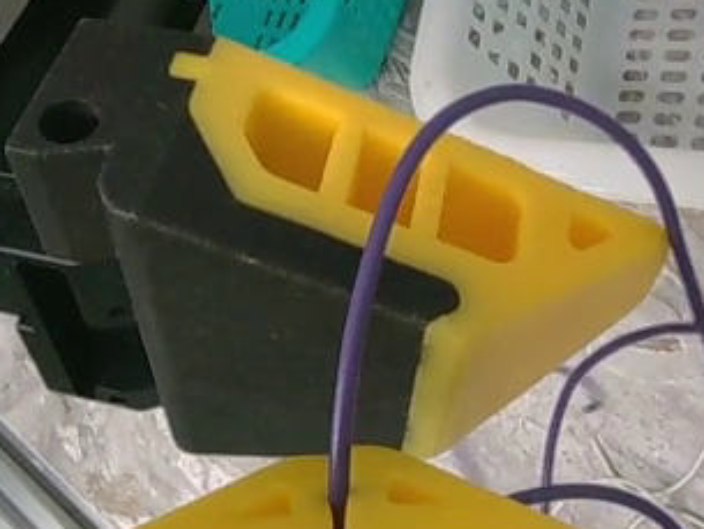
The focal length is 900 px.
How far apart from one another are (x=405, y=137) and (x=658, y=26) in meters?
0.312

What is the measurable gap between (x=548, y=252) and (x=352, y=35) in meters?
0.276

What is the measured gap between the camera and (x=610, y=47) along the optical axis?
38.1cm

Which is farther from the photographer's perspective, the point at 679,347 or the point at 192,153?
the point at 679,347

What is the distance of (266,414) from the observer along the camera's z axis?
4.38 inches

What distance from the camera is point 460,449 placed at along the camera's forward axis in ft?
1.236

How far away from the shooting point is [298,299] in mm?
90

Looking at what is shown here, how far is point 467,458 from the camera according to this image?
0.375 m

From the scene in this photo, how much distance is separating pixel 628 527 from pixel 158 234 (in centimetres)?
29.9

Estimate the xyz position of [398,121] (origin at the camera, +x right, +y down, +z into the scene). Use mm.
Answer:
(5, -16, 101)

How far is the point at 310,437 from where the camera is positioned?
0.374 ft

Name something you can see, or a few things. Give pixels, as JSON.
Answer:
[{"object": "thin dark purple wire", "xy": [520, 93]}]

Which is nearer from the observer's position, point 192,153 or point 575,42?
point 192,153

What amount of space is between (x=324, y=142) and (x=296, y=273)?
20mm

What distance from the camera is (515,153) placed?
283mm

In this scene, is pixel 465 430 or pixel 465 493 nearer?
pixel 465 493

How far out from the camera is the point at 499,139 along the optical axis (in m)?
0.287

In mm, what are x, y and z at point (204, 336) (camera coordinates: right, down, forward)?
(-16, 8, 100)
